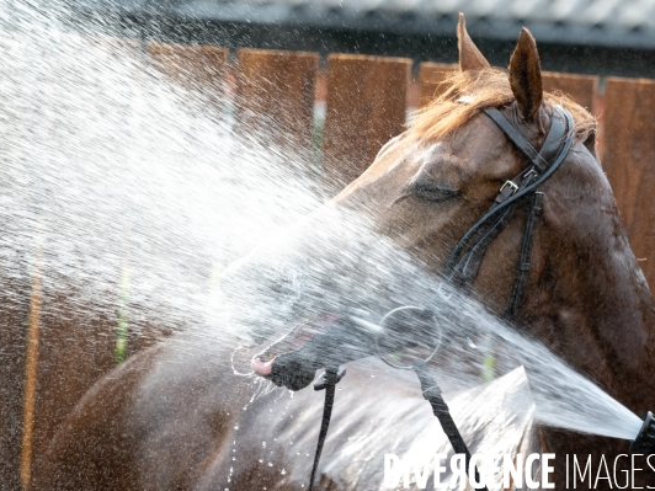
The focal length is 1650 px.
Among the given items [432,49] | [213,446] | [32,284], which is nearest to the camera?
[213,446]

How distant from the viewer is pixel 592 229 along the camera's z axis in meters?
4.44

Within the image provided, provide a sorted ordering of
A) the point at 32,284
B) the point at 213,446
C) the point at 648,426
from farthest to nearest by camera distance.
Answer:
the point at 32,284 → the point at 213,446 → the point at 648,426

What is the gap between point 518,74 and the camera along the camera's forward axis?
4.26 meters

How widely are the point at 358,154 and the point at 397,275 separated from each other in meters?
3.01

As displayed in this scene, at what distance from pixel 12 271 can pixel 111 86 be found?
35.6 inches

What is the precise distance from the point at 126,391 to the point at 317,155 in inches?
61.4

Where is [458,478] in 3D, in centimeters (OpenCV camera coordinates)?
(38, 67, 476)

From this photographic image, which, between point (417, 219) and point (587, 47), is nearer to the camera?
point (417, 219)

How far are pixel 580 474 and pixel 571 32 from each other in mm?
5565

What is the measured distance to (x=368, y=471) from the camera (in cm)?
517

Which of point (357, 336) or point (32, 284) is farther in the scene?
point (32, 284)

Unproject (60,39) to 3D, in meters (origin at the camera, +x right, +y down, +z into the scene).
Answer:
(-1.14, -0.88, 7.07)

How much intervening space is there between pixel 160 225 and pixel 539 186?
3.10 metres

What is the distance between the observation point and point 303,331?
416 cm

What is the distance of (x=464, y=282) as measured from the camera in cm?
431

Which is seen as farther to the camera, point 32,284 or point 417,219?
point 32,284

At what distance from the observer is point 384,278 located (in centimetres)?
437

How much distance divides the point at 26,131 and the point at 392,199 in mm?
3057

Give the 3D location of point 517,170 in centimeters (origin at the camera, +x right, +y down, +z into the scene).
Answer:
(51, -20, 439)

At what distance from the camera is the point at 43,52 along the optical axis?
6900mm

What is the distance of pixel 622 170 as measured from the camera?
731cm

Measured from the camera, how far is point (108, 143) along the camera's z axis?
7008 mm
